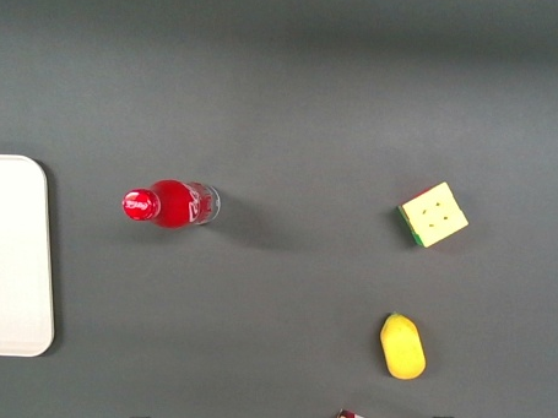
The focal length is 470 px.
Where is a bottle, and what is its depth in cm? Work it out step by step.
Pixel: (173, 202)
Opposite edges: (171, 180), (171, 227)
Apparent size = 227 - 180 = 47 px
True size ≈ 4.7 cm
Depth = focal length × true size / apparent size = 470 × 4.7 / 47 = 47.0 cm
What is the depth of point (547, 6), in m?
0.556
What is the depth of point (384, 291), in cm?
60.1
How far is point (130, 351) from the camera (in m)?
0.621
